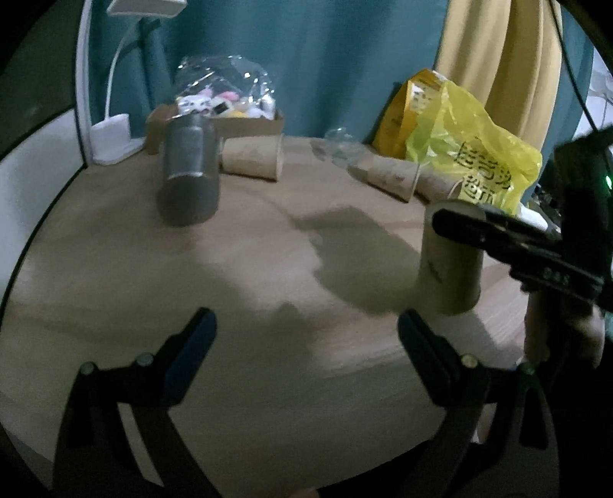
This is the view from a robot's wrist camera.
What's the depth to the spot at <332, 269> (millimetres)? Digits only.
234

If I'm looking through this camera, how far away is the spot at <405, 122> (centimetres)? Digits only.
45.1

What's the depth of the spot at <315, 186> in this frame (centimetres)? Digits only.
34.9

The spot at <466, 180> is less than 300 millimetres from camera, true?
No.

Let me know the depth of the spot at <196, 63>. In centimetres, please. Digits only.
30.0

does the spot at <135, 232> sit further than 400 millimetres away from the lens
No.

